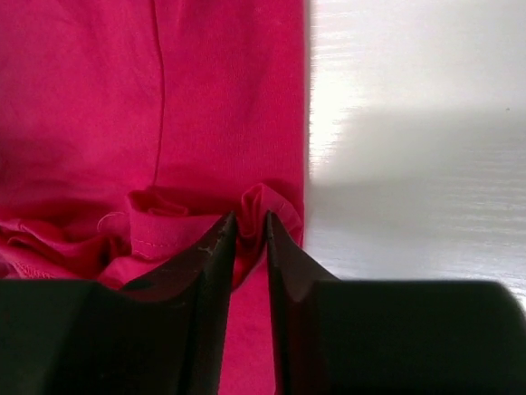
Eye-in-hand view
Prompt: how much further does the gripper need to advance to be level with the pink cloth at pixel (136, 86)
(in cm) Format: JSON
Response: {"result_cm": 5.8}

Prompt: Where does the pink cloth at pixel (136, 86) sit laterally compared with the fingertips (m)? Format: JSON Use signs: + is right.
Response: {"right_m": -0.055}

